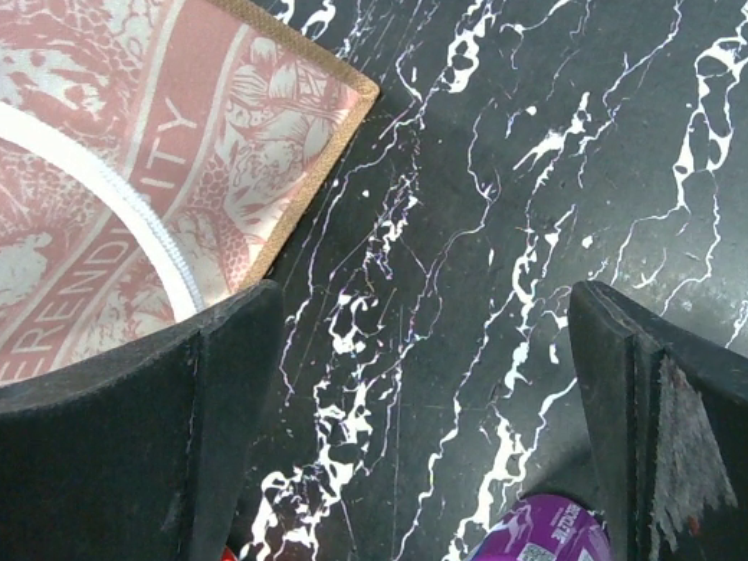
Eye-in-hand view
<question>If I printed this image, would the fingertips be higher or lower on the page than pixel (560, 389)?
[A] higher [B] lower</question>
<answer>A</answer>
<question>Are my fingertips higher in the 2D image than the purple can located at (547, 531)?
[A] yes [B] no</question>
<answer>A</answer>
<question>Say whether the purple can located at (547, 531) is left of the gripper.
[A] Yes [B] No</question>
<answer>B</answer>
